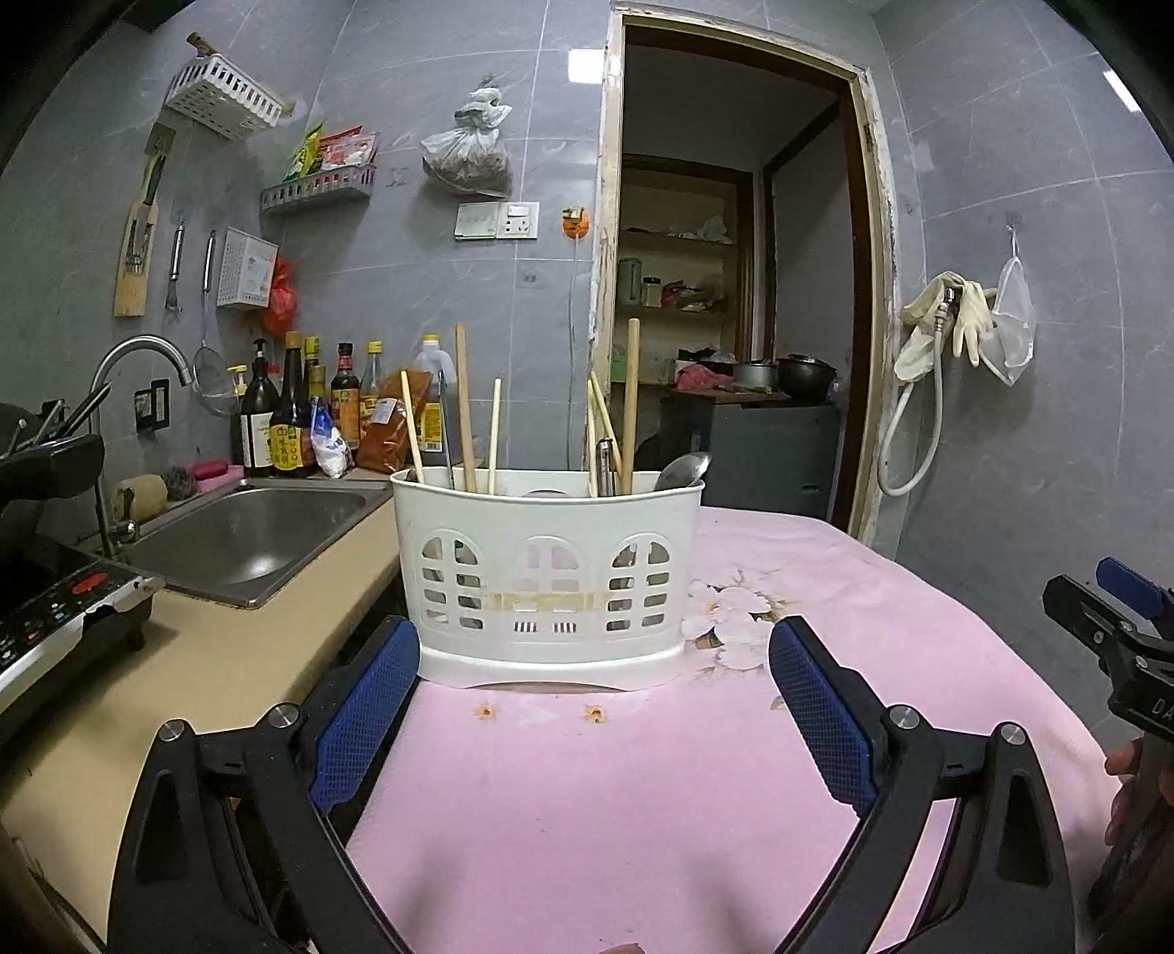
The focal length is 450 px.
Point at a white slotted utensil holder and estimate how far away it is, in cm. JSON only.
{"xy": [547, 580], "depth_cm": 23.9}
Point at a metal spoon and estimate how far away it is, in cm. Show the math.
Pixel: (683, 470)
Opposite edges: (658, 474), (708, 468)
Size in pixels = sqrt((708 - 658)**2 + (474 - 468)**2) = 50 px
Physical size ~ 3.1 cm
Depth = focal length * physical size / size in pixels = 450 * 3.1 / 50 = 27.9 cm
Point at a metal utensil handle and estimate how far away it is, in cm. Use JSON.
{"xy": [604, 467], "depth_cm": 29.2}
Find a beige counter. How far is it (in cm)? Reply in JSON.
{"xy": [243, 661], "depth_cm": 22.7}
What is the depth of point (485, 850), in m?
0.142
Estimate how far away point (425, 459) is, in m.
0.813
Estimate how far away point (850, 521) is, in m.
1.060
